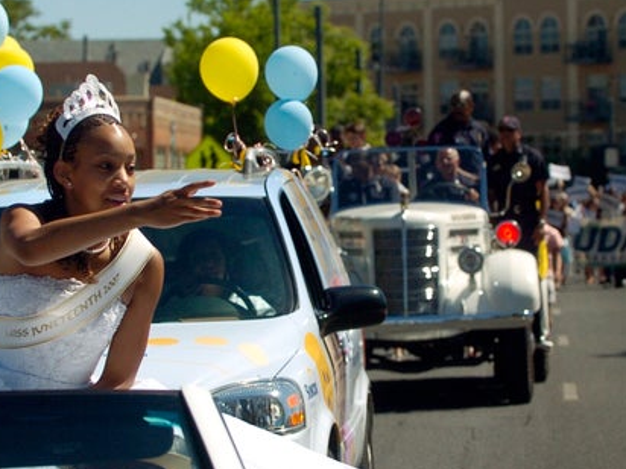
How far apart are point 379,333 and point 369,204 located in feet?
4.91

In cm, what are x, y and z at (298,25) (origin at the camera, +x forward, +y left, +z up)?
(5111, 43, 618)

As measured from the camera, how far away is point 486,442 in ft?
40.5

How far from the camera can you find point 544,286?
17.6m

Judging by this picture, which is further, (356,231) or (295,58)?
(356,231)

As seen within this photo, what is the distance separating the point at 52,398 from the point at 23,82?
5.47m

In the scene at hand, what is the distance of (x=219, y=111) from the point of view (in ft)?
163

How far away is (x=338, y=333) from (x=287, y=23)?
42.4 meters

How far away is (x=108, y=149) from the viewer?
4.93m

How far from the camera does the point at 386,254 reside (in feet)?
50.2

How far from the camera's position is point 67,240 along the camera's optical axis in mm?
4512

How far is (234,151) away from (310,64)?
140cm

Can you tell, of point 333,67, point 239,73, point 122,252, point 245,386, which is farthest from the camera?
point 333,67

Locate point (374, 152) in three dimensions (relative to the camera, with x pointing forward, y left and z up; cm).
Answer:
(1582, -56, 75)

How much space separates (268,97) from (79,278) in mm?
37720

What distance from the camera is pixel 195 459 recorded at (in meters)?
3.69

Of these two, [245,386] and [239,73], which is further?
[239,73]

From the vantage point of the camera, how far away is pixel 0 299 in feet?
15.9

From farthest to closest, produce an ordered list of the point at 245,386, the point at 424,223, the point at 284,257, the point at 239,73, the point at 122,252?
the point at 424,223 > the point at 239,73 > the point at 284,257 > the point at 245,386 > the point at 122,252

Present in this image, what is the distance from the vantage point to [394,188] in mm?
15825

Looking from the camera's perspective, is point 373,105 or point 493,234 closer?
point 493,234

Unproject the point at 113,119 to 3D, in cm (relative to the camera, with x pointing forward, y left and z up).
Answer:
(504, 58, 34)

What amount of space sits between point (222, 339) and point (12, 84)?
290cm
